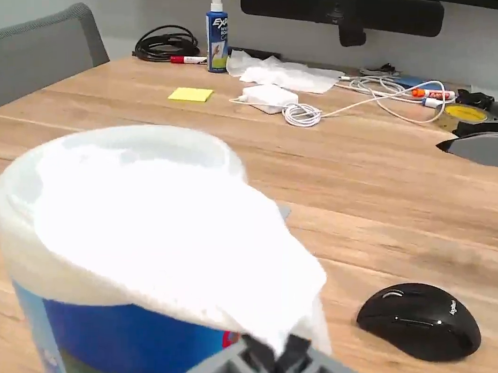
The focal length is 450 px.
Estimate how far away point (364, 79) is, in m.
1.095
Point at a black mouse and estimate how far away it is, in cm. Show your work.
Position in the image: (421, 319)
Edge pixels: (374, 293), (476, 350)
Apparent size = √((476 - 374)² + (350 - 293)²) = 117 px
True size ≈ 9.7 cm
Distance = focal length × true size / apparent size = 450 × 9.7 / 117 = 37.3 cm
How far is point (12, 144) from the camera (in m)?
0.700
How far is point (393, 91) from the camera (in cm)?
102.3
